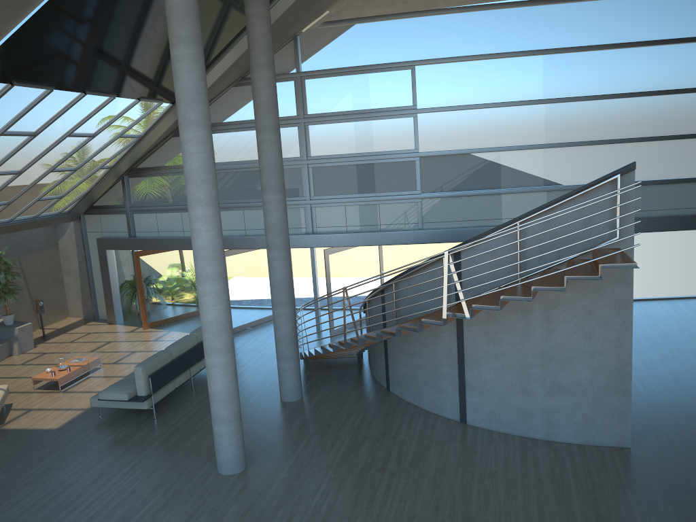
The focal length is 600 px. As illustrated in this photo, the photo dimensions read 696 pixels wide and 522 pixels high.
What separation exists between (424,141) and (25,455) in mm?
9145

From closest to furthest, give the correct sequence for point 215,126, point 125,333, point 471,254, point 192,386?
point 471,254
point 192,386
point 215,126
point 125,333

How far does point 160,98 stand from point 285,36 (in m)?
2.91

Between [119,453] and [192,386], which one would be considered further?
[192,386]

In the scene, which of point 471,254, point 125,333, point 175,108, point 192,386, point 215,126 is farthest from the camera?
point 125,333

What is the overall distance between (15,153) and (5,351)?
524 centimetres

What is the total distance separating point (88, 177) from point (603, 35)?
1135cm

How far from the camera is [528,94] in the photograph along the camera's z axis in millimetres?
12294

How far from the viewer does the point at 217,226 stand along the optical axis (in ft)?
23.9

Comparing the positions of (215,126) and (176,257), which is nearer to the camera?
(215,126)

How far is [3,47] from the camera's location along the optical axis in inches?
295

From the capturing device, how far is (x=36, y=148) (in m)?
10.7

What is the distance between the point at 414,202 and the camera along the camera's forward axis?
42.6 ft

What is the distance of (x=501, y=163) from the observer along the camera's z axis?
12589 millimetres

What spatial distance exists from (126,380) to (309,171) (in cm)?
580

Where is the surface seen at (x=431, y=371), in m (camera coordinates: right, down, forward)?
(1.26, 1.66, 9.04)

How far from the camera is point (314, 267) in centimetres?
1366

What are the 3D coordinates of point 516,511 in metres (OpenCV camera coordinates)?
(1.84, 2.73, 6.58)

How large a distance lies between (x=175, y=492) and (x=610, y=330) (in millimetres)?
5772

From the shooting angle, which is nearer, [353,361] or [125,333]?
[353,361]

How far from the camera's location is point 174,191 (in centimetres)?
1451

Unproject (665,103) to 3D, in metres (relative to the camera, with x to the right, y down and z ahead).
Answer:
(6.37, -3.16, 12.11)

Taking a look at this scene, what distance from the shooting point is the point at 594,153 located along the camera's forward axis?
12.4m
